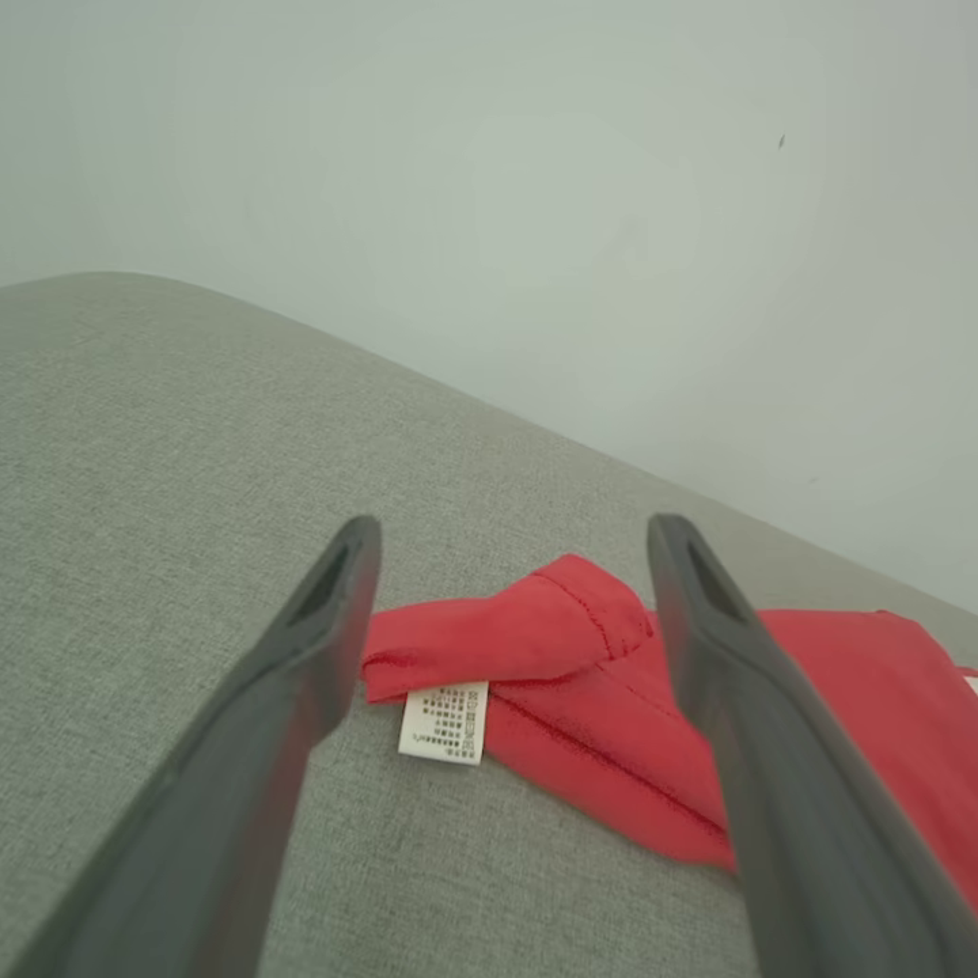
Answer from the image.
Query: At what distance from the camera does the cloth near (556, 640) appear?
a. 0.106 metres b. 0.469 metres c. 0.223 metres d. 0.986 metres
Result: c
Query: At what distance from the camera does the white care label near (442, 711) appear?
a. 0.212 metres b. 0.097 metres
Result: a
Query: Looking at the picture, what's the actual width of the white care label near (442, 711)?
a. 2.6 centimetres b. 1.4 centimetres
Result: a
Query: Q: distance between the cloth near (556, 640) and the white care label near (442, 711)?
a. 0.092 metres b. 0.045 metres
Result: b
